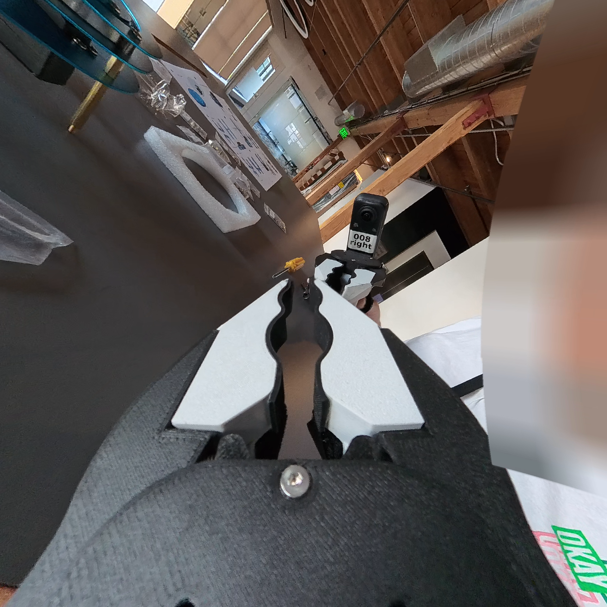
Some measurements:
Looking through the camera, the point at <526, 20> is about 1.6 meters away.
The distance from the point at <383, 9> to the point at <184, 167> is 5.5 meters.
From the lens, the point at <383, 9> is about 3.7 meters away.
Measured point to point, the point at <321, 234> and the point at <489, 155> are 2.8 meters apart.
